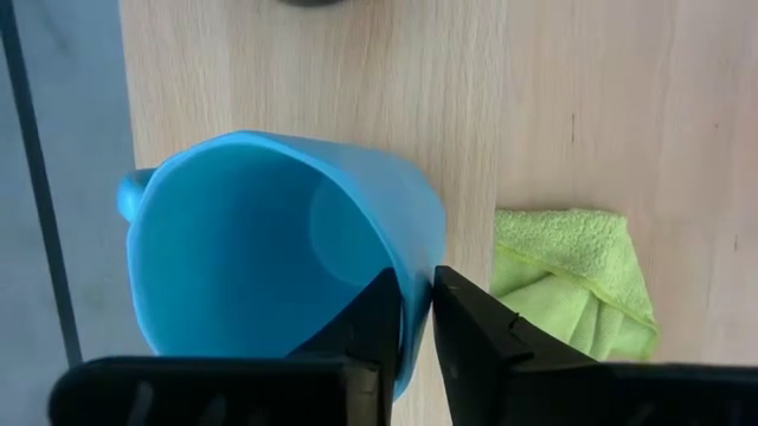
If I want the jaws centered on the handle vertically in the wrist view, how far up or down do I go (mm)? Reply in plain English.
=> Estimate: 25 mm up.
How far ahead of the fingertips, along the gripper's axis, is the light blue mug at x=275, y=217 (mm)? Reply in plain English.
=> The light blue mug: 49 mm.
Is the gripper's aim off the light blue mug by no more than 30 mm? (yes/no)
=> no
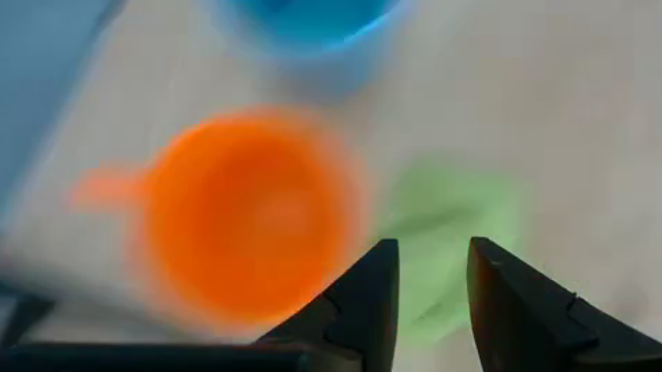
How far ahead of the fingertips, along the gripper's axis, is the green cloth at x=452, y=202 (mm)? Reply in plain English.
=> The green cloth: 278 mm.
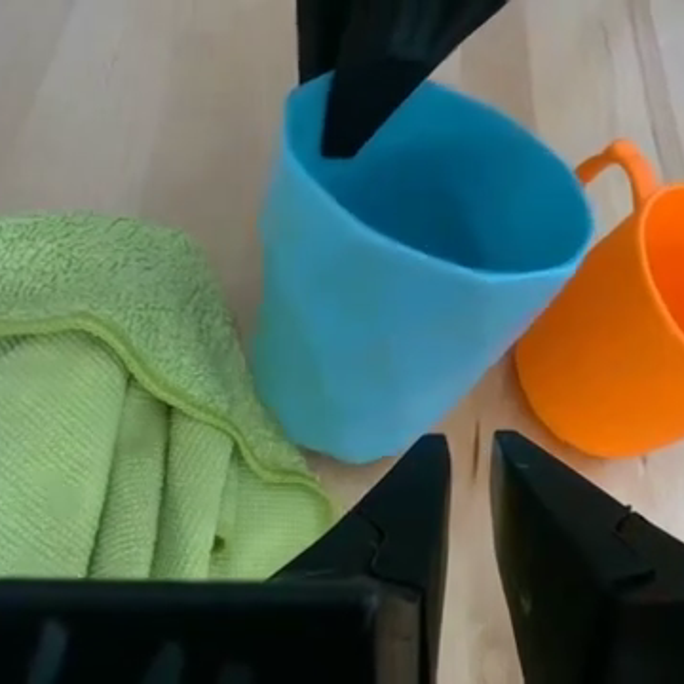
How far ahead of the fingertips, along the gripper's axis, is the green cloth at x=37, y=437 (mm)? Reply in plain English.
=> The green cloth: 47 mm.
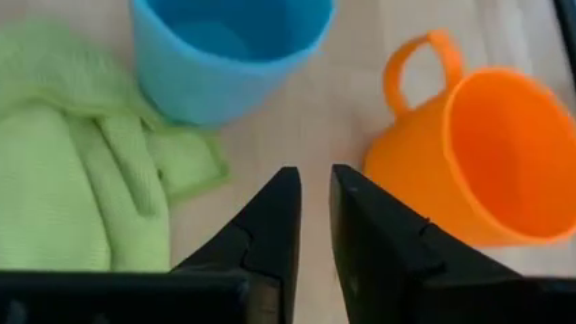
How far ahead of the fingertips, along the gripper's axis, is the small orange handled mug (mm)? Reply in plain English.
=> The small orange handled mug: 140 mm.
